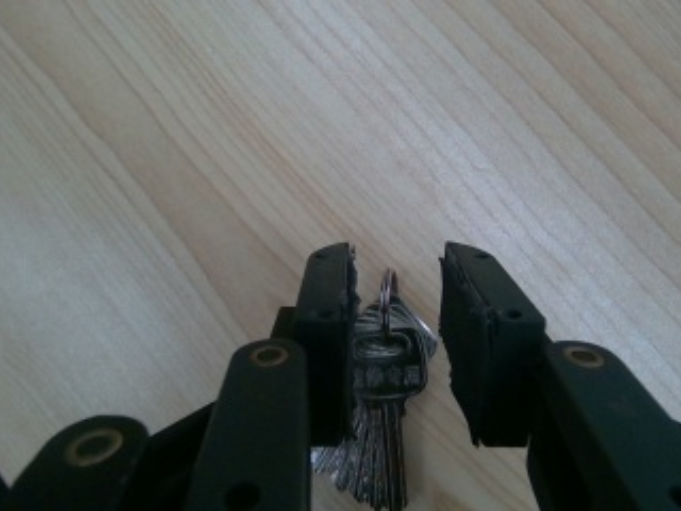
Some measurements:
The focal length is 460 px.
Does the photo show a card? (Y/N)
N.
